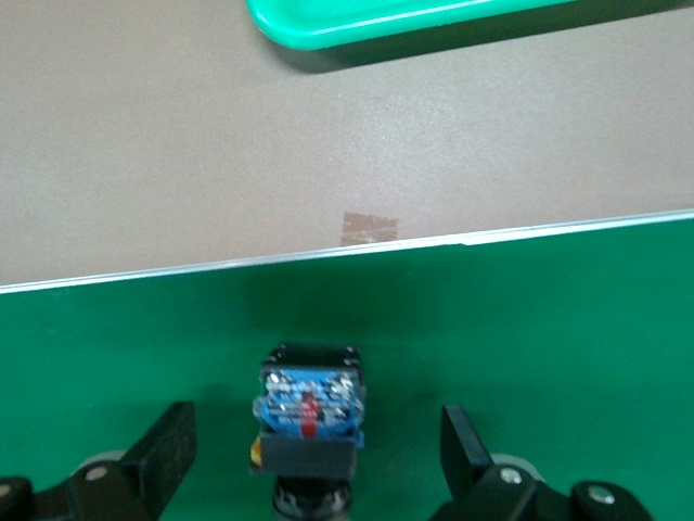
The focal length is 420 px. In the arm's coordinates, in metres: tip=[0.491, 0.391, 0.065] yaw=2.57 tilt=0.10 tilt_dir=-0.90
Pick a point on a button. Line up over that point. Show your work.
Button: at (310, 406)
Going straight down, the gripper lands at: (322, 415)
Error right in the picture ~ 0.000 m
Error up in the picture ~ 0.014 m
Picture right, in the arm's axes = (cos(yaw), sin(yaw)) = (cos(2.57), sin(2.57)) = (-0.841, 0.541)
Picture up, in the arm's axes = (-sin(yaw), cos(yaw)) = (-0.541, -0.841)
Move = error right * picture right + error up * picture up = 0.000 * (-0.841, 0.541) + 0.014 * (-0.541, -0.841) = (-0.008, -0.012) m
Target = tip + move = (0.491, 0.391) + (-0.008, -0.012) = (0.483, 0.379) m
Distance to move = sqrt((-0.008)**2 + (-0.012)**2) = 0.014 m
Lined up before the move (within 0.02 m)? 0.014 < 0.02, so yes
